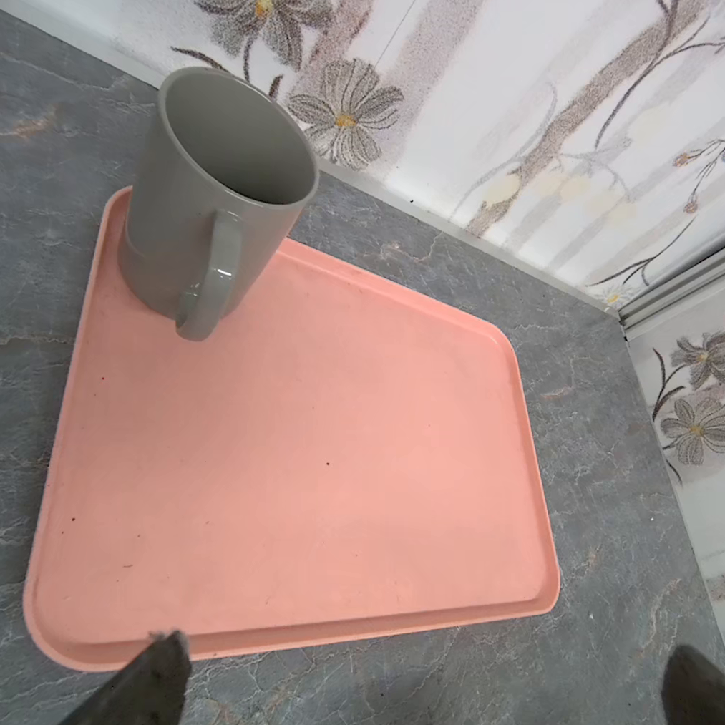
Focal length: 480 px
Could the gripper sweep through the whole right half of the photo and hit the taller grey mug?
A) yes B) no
B
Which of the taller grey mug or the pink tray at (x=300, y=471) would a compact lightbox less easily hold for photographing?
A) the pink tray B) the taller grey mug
A
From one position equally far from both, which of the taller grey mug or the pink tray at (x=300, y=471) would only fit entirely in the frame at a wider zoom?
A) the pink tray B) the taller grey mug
A
